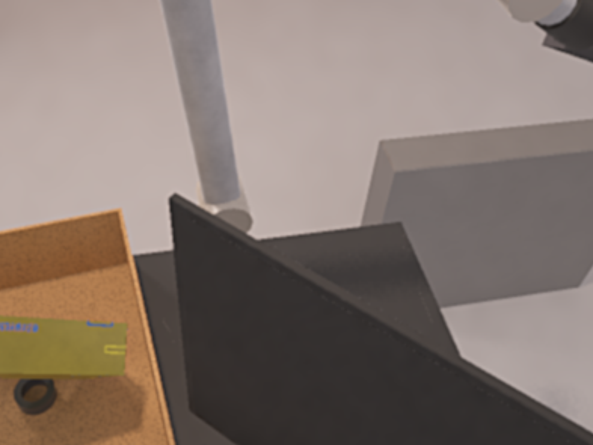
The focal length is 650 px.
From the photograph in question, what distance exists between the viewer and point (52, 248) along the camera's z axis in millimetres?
896

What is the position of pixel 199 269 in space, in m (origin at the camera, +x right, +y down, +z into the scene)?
(-0.077, 0.037, 0.515)

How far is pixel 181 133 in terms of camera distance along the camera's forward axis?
2454mm

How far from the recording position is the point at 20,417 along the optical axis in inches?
31.60

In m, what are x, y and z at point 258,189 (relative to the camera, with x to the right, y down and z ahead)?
(-0.135, -0.120, 2.288)

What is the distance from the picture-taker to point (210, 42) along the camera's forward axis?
2.130ft

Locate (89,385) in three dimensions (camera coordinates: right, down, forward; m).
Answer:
(-0.269, 0.211, 0.838)

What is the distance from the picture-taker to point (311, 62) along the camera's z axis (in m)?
2.83

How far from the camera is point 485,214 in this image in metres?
1.69

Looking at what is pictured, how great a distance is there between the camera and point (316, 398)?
0.54 m

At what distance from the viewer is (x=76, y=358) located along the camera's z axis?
702 mm

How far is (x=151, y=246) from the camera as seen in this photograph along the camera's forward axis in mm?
2079
